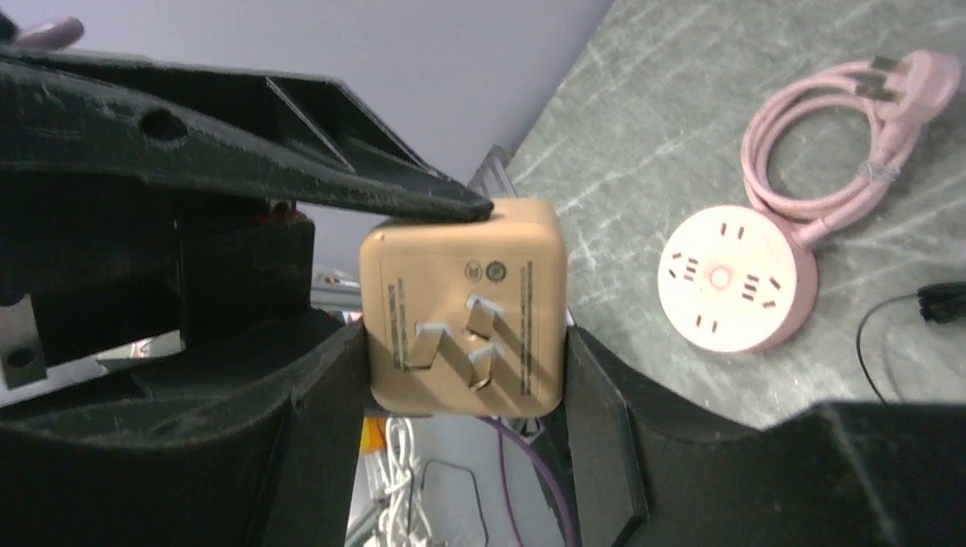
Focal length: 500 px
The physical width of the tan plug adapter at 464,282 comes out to 56mm.
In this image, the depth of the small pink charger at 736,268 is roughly 329mm.
